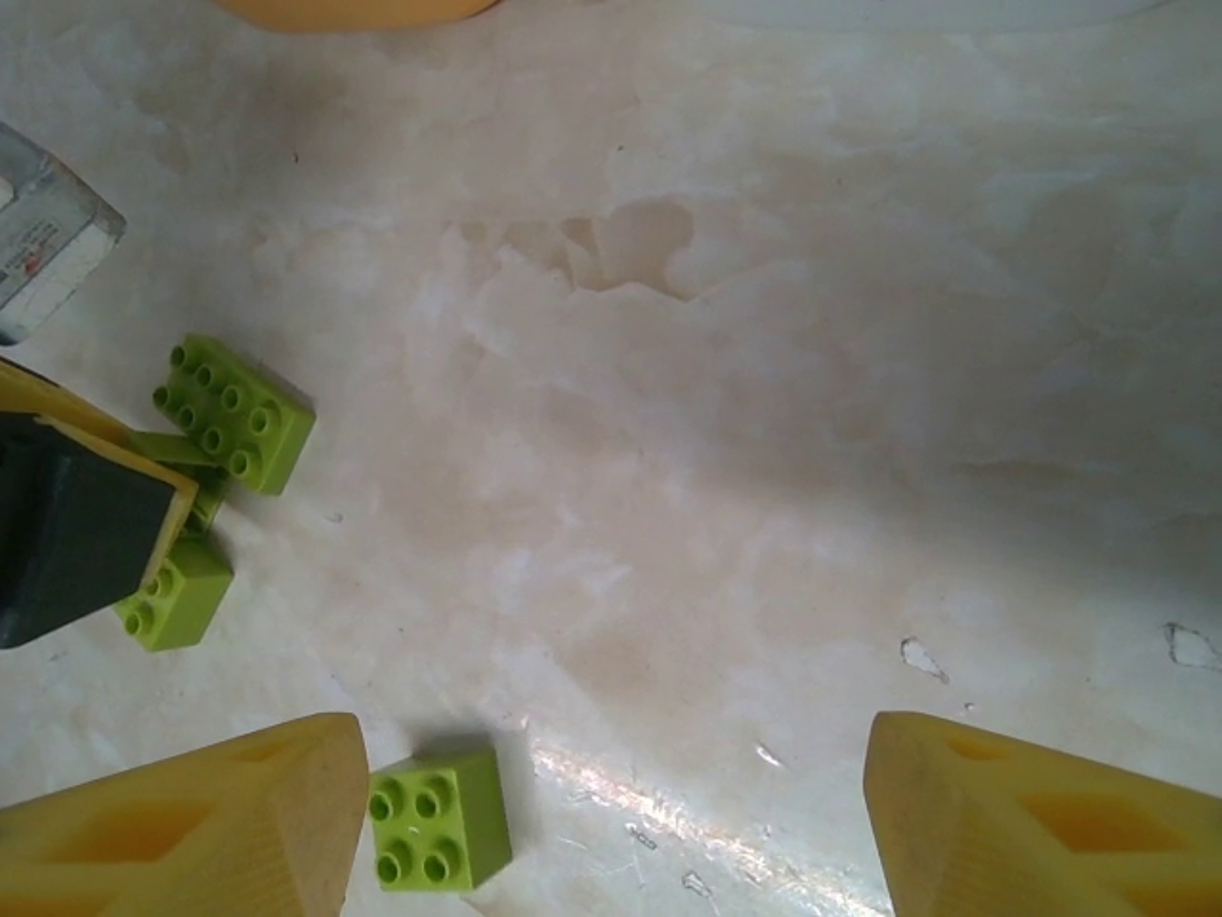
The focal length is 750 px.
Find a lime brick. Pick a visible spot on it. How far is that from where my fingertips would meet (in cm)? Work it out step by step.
Where the fingertips would meet: pixel (616, 750), depth ≈ 9.3 cm
Lime brick: pixel (434, 803), depth ≈ 20.1 cm
Ahead = object depth - fingertip depth = 20.1 - 9.3 = 10.8 cm
Right of the fingertips ≈ -4.8 cm
Down from the fingertips ≈ 5.5 cm
Distance = √(ahead² + right² + down²) = √(10.8² + (-4.8)² + 5.5²) = 13.0 cm
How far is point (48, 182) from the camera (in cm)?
16.9
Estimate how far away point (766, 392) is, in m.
0.189
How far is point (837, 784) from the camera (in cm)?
17.6
